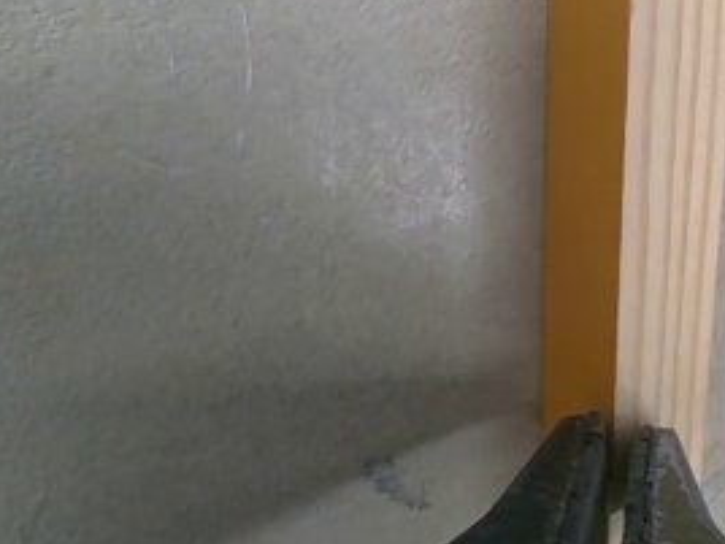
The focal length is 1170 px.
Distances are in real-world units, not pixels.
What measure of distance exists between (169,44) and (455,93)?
0.033m

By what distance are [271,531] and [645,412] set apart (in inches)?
1.91

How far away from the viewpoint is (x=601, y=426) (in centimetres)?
14.1

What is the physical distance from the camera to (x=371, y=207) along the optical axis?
14.1cm

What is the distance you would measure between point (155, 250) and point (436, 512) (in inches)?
2.11

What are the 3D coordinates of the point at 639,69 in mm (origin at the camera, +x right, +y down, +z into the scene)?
(31, -23, 130)

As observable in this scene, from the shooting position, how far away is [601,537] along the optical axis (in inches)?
4.98

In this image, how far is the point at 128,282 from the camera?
0.442ft

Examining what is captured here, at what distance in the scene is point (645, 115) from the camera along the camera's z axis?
13.2cm

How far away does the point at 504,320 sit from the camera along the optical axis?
154 millimetres

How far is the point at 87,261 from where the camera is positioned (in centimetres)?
13.3

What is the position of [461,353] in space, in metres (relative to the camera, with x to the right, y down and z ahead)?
(0.013, 0.010, 0.153)

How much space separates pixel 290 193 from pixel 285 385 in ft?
0.078

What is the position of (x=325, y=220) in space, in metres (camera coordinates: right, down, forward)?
(-0.004, -0.006, 0.140)

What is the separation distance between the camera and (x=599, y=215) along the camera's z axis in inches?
5.51

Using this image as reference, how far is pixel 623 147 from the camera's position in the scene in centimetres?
13.3

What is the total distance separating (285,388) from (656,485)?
0.165 ft
